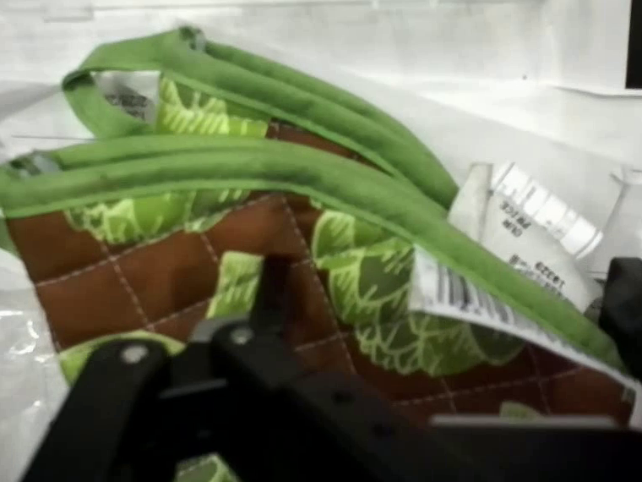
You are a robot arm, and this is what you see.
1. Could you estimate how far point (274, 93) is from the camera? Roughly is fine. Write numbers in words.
Seventeen centimetres
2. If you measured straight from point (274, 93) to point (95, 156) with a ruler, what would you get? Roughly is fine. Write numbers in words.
Five centimetres
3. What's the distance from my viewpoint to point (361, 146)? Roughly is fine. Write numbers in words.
Seventeen centimetres
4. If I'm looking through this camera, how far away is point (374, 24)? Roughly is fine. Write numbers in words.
Nineteen centimetres
